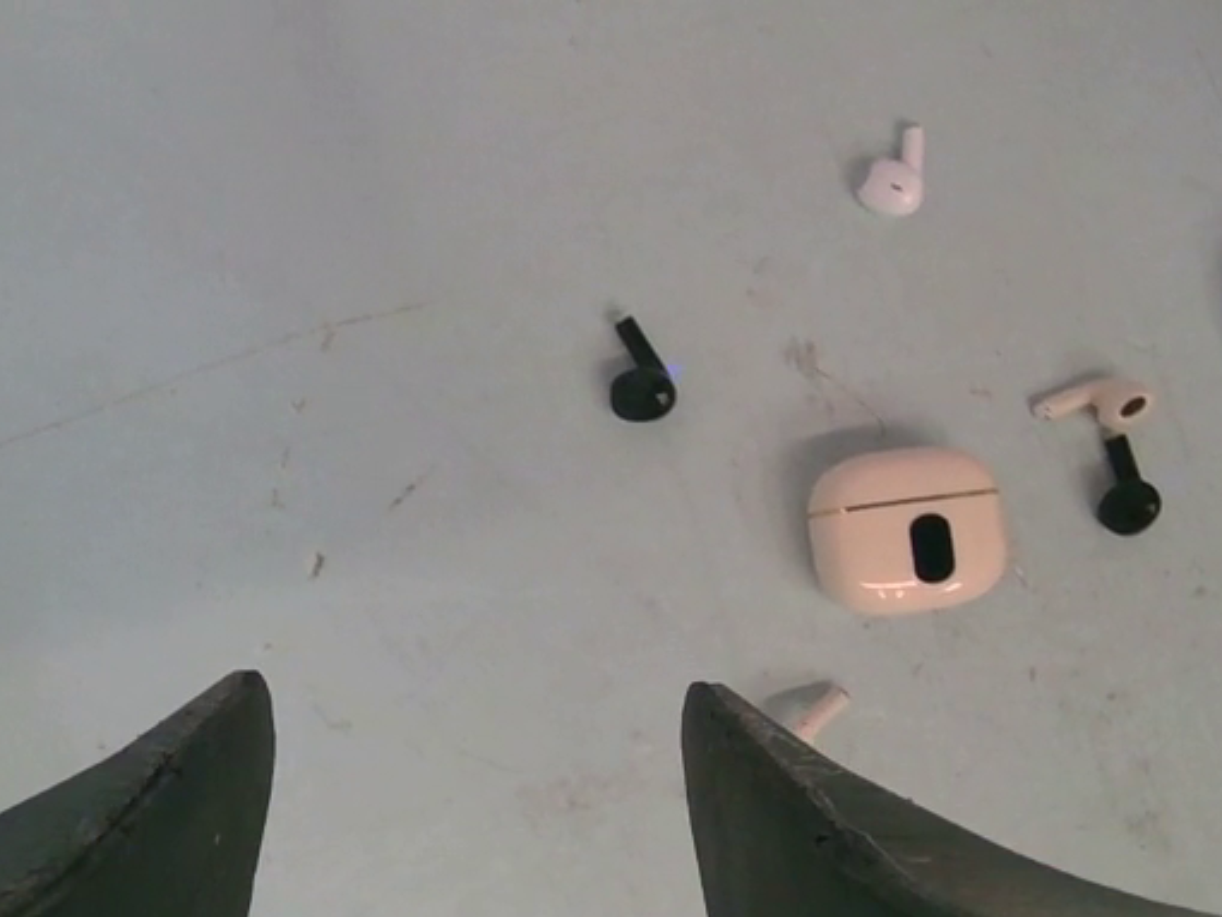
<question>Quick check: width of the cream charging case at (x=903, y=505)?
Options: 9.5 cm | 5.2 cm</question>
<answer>5.2 cm</answer>
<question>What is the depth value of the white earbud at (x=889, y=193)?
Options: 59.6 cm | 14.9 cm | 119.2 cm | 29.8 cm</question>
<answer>29.8 cm</answer>
